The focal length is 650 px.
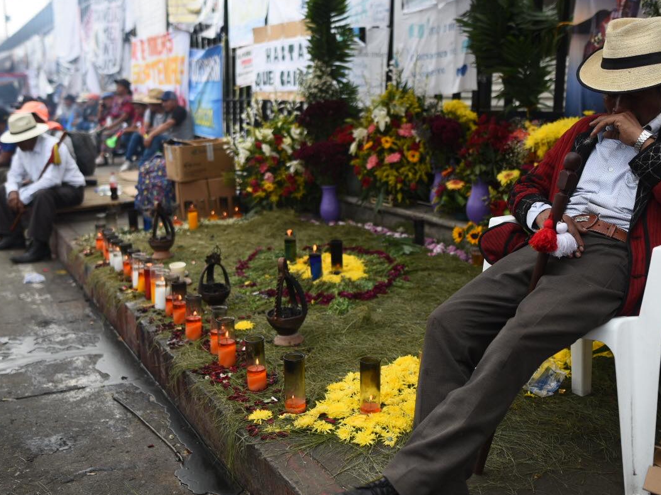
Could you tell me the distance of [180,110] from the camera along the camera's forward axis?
1028 cm

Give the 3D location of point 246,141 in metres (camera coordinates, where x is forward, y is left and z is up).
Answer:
(7.20, 0.93, 1.17)

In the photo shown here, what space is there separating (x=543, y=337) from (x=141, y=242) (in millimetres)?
4735

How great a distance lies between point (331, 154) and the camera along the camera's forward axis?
6389 mm

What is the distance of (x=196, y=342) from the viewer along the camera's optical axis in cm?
377

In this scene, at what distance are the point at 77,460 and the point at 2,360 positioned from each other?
62.2 inches

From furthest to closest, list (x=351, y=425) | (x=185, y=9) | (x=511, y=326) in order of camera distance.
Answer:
(x=185, y=9) > (x=351, y=425) > (x=511, y=326)

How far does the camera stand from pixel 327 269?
4.93 metres

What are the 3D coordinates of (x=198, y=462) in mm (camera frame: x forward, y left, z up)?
(3045, 615, -999)

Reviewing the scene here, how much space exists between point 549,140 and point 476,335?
2.21 m

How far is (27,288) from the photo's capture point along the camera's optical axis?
5.93 meters

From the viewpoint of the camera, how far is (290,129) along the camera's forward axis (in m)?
7.16

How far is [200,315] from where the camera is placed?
13.0ft

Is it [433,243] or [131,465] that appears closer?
[131,465]

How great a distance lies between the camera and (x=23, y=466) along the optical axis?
3000mm

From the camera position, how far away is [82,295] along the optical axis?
5774 millimetres

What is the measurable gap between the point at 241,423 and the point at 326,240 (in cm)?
322

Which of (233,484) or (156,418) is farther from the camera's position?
(156,418)

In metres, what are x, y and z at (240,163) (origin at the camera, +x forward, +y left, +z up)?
(7.25, 1.00, 0.94)

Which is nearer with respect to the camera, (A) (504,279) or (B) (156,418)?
(A) (504,279)

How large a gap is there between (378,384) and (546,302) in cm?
88

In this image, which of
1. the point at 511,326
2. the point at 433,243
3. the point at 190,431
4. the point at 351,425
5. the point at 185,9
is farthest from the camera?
the point at 185,9

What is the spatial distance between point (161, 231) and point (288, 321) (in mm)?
3186
